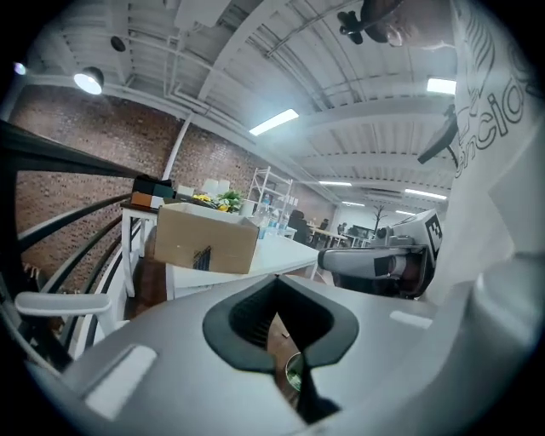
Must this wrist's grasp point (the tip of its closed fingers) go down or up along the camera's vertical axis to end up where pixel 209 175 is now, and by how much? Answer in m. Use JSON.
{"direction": "up", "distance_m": 0.988}

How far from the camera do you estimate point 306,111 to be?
1.912 m

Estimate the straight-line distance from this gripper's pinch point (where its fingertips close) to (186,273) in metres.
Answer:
0.252

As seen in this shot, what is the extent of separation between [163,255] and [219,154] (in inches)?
122.68

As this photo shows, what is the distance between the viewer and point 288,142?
316.3 centimetres

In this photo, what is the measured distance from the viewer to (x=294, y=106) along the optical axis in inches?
73.03

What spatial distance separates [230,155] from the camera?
9.556 feet

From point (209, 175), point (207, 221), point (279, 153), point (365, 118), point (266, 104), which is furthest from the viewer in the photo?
point (279, 153)

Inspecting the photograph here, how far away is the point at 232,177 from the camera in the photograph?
3.079m

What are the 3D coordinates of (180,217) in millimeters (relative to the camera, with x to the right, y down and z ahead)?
(-198, 2, 236)

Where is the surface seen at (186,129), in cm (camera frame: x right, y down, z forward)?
(-185.3, -185.3, 212.6)

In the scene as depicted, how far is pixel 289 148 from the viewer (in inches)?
137.91

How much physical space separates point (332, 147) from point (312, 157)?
0.866 meters

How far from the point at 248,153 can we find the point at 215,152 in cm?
87.8

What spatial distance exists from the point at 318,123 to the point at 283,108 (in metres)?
0.731

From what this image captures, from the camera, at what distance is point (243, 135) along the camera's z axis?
2.895 metres

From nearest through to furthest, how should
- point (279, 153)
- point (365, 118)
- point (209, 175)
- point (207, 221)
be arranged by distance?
point (207, 221) → point (365, 118) → point (209, 175) → point (279, 153)

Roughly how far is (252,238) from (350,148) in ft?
11.286

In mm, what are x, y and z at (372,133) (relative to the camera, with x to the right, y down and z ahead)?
(1897, -1604, 1851)

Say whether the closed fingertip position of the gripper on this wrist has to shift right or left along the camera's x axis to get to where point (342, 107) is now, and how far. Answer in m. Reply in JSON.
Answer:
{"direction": "right", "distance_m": 1.057}

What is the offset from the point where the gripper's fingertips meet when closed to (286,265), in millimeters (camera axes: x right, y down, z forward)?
(40, 132, 359)

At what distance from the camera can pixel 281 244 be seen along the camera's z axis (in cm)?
71.0

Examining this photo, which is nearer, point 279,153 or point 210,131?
point 210,131

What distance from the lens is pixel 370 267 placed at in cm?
10.3

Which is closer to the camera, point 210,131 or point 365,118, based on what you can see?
point 365,118

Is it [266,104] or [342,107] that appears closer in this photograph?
[342,107]

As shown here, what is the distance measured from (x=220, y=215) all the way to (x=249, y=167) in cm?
317.8
